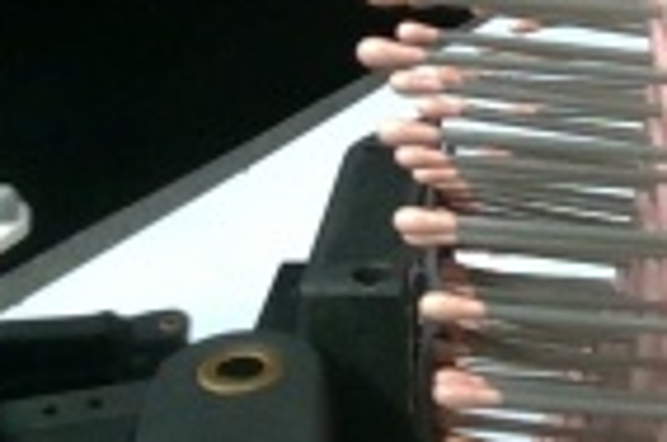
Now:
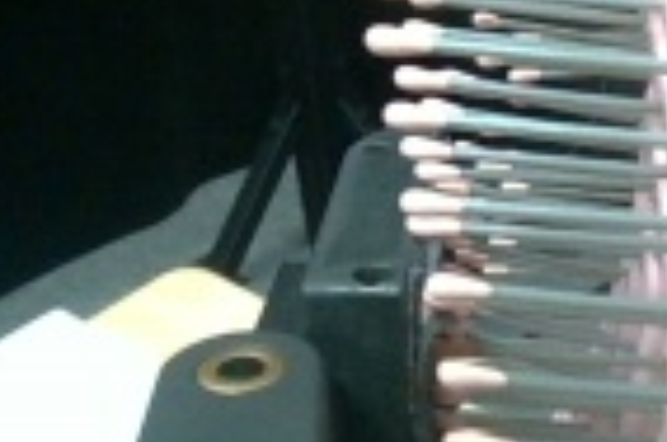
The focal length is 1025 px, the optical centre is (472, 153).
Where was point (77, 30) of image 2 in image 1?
out of view
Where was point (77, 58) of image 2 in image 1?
out of view
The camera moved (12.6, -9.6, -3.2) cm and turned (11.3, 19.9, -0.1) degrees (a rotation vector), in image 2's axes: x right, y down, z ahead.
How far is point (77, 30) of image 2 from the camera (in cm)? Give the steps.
Match in image 1: out of view, so can't triangulate
Depth by eye: about 141.7 cm
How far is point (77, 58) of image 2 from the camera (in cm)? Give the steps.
Match in image 1: out of view, so can't triangulate
Depth by eye: about 143.4 cm
